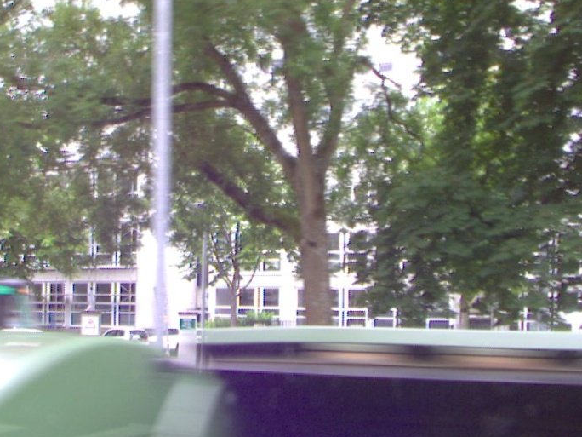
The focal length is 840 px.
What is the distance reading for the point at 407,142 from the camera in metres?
20.7

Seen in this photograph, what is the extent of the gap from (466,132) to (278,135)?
5397 mm

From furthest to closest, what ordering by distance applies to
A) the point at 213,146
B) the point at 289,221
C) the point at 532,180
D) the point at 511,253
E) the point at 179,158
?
the point at 532,180 > the point at 179,158 > the point at 511,253 > the point at 213,146 > the point at 289,221

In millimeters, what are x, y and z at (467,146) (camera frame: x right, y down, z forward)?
(3687, -1399, 18467)

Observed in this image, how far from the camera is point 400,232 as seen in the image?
1751 cm

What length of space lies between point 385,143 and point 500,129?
15.0 feet

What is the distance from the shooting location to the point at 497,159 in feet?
63.5

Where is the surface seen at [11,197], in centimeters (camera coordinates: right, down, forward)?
(-496, -37, 1455)

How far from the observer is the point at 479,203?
19.7 meters

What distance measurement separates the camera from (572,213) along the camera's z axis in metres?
15.0

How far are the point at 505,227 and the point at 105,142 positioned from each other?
23.6 ft

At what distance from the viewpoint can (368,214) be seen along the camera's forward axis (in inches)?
758

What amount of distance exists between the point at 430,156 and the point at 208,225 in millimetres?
5583

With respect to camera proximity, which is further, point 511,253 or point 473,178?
point 473,178

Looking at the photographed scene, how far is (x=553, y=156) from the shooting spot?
15.1m

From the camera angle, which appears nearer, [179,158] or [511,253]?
[511,253]

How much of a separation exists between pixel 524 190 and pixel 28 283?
3840cm

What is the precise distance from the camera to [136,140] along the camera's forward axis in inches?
575

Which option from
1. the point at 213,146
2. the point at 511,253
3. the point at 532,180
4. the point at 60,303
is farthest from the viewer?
the point at 60,303

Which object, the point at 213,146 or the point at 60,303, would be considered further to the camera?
the point at 60,303

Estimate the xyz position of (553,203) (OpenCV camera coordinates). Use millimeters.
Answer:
(4589, -221, 15446)

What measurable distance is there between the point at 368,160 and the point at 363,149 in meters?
0.64

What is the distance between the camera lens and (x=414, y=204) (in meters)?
15.4
